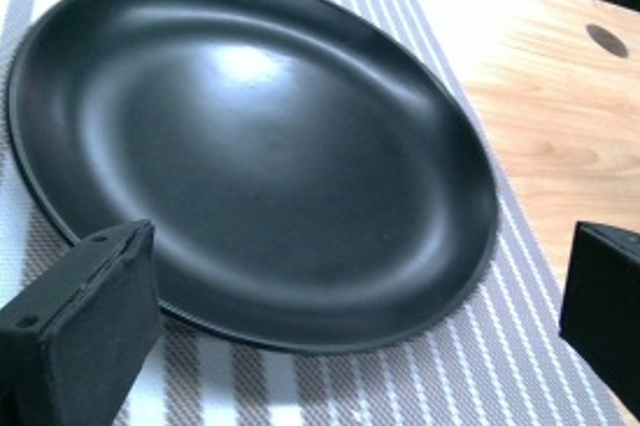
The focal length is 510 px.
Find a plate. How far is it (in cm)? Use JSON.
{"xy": [224, 115], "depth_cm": 24.0}
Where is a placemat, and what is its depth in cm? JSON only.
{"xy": [466, 413], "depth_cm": 19.8}
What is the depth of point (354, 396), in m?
0.185
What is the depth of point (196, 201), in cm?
20.6
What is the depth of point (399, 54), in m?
0.280
